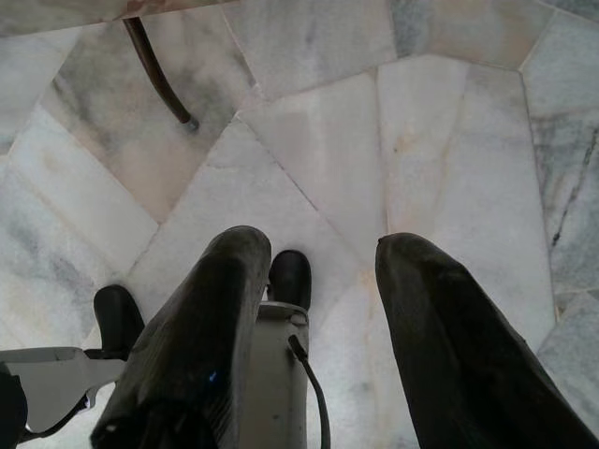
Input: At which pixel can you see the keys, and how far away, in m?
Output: The camera can't see the keys from here.
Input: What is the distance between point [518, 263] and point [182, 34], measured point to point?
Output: 0.700 metres
